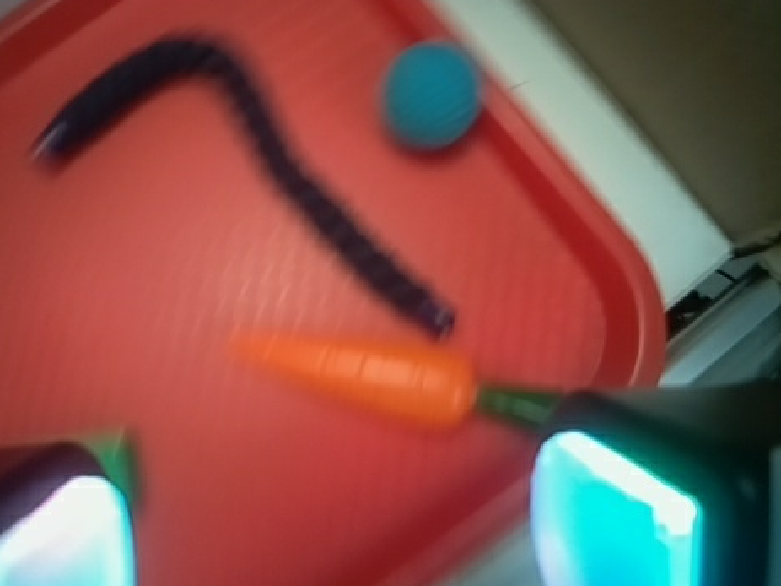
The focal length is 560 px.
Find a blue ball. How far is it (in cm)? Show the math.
Location: (434, 85)
Opposite edges: (431, 43), (431, 149)
Size in the image = 149 − 43 = 106 px
Actual size ≈ 4.2 cm
Depth = focal length × actual size / size in the image = 560 × 4.2 / 106 = 22.2 cm
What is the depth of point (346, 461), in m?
0.216
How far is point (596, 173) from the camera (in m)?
0.239
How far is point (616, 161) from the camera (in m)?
0.240
